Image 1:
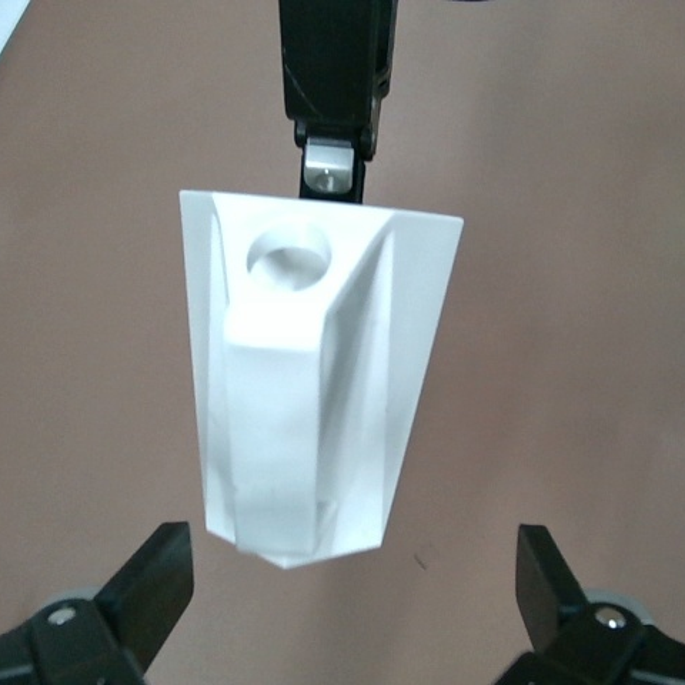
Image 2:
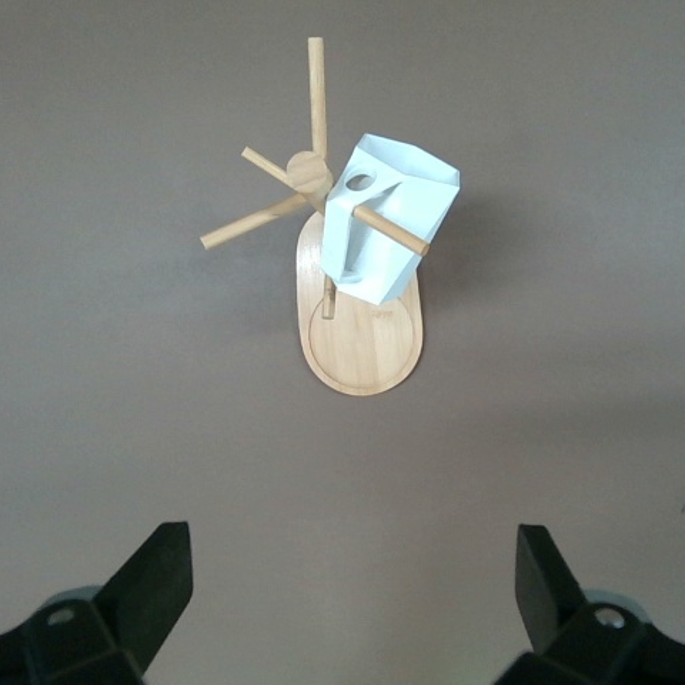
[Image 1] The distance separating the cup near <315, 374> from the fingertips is 5.6 centimeters.
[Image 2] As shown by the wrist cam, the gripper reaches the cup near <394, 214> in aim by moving up.
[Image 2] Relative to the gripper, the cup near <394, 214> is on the right.
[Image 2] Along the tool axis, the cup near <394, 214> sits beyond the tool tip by 22.2 centimeters.
